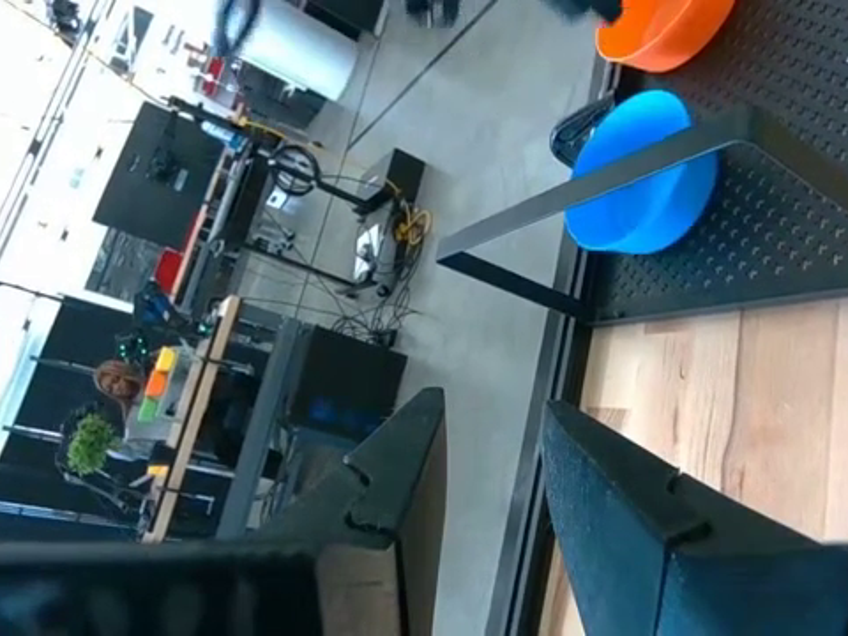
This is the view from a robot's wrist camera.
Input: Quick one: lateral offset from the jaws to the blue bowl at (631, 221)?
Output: right 0.125 m
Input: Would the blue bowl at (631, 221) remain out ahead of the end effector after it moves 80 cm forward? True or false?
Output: false
